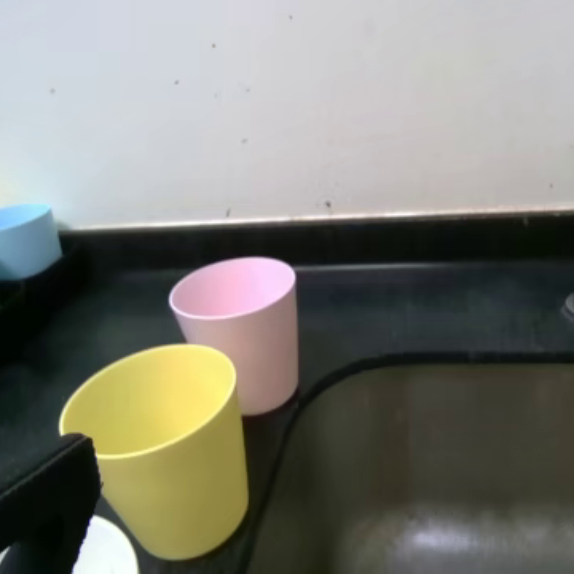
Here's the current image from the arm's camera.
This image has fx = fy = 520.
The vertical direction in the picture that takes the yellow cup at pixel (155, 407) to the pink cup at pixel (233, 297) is up.
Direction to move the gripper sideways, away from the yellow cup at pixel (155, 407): right.
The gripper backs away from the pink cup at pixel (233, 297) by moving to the right.
